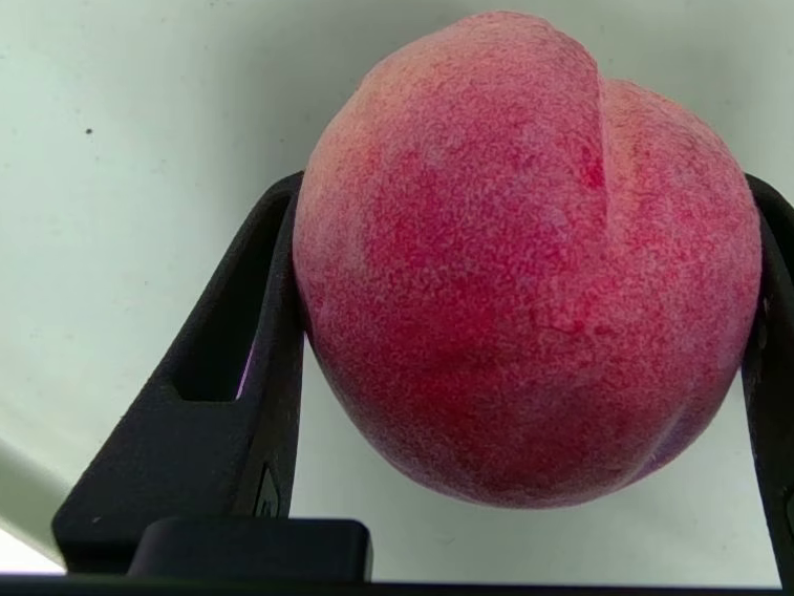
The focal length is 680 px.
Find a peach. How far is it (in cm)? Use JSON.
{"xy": [528, 219], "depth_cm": 7.7}
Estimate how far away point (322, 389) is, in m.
0.153
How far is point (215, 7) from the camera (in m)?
0.139
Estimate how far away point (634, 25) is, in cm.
13.5
